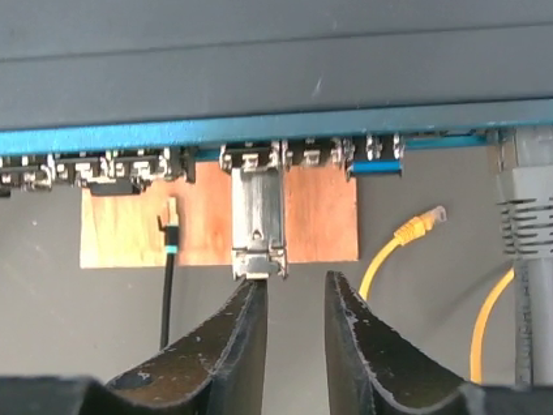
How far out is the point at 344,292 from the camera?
12.2 centimetres

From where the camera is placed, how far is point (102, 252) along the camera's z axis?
0.42m

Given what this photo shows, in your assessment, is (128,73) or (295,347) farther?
(295,347)

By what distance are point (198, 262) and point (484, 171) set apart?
0.23 m

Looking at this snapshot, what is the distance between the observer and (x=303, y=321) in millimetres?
396

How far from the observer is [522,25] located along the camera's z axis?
0.346 ft

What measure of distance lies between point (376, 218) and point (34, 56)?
12.25 inches

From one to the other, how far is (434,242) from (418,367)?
0.32 meters

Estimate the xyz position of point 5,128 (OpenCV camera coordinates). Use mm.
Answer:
(-60, -17, 116)

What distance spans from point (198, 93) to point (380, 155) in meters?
0.04

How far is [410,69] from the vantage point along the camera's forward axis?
4.22 inches

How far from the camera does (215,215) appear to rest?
40.6cm

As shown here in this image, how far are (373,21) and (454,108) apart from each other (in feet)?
0.08

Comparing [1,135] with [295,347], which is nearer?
[1,135]

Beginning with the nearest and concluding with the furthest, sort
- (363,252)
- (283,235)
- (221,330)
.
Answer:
(221,330)
(283,235)
(363,252)

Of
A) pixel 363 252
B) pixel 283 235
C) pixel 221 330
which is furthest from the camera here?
pixel 363 252

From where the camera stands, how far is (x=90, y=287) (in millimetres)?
426

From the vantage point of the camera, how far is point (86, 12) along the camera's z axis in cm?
11.6

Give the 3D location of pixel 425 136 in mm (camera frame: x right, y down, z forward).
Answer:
(37, -17, 123)

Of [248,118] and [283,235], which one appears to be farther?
[283,235]

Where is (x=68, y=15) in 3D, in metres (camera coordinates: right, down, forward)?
(-0.046, -0.043, 0.116)

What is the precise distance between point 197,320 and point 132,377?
1.118ft

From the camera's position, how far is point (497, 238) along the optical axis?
0.38 meters
